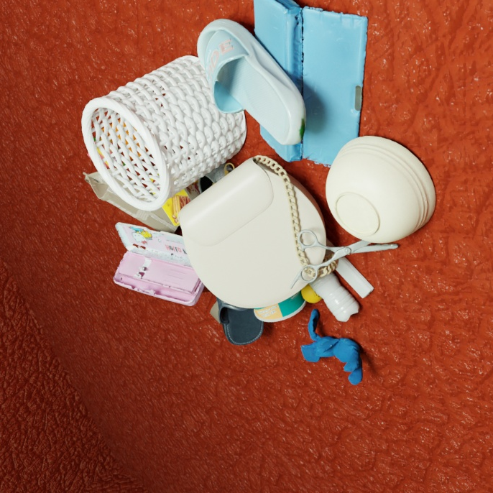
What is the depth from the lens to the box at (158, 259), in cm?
125.0
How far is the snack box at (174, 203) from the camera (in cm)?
124.1
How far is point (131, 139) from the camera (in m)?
1.215
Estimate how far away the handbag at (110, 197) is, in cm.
129.1
